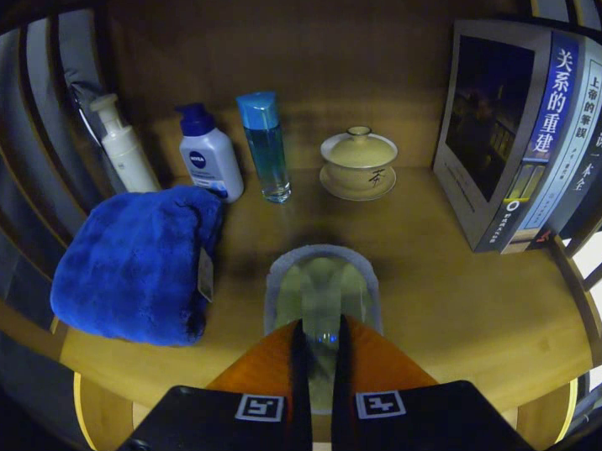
farther from camera (the spot at (523, 139) vs the spot at (290, 90)): the spot at (290, 90)
the spot at (208, 22) depth value: 22.4 centimetres
the spot at (293, 369) depth estimate: 9.3 centimetres
depth to the spot at (153, 304): 17.9 centimetres
the spot at (186, 71) camera depth: 28.0 centimetres
distance from camera to the spot at (289, 190): 31.6 centimetres
